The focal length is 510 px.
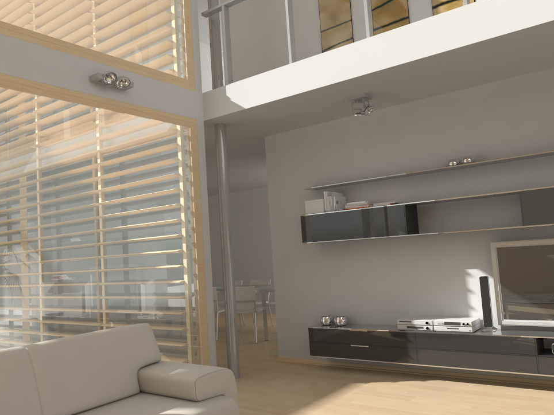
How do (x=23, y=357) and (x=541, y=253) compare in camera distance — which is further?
(x=541, y=253)

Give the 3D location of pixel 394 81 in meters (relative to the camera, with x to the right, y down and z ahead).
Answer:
(1.02, -1.11, 4.45)

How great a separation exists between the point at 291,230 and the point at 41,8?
11.1 feet

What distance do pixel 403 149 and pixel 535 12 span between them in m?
1.91

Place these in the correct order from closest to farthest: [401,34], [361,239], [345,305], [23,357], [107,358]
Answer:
[23,357]
[107,358]
[401,34]
[361,239]
[345,305]

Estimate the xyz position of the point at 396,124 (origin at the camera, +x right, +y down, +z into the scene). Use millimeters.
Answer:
(1232, -851, 5228)

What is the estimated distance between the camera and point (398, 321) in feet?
16.0

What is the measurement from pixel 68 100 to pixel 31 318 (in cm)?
173

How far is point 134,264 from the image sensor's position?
4457 mm

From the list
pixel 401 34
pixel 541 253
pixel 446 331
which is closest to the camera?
pixel 401 34

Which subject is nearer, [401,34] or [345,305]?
[401,34]

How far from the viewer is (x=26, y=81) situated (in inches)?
151

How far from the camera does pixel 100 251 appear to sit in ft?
13.8

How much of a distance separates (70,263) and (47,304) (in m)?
0.35

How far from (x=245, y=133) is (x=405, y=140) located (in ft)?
6.23

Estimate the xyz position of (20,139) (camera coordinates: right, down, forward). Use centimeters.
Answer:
(-190, -50, 377)

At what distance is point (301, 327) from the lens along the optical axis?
19.2 feet

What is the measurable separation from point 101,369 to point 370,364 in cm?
309

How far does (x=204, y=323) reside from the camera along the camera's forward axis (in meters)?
5.05

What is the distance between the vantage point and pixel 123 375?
3194 mm

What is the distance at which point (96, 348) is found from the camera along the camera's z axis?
10.3ft

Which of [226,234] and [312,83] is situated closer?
[312,83]

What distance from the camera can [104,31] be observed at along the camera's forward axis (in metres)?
4.46
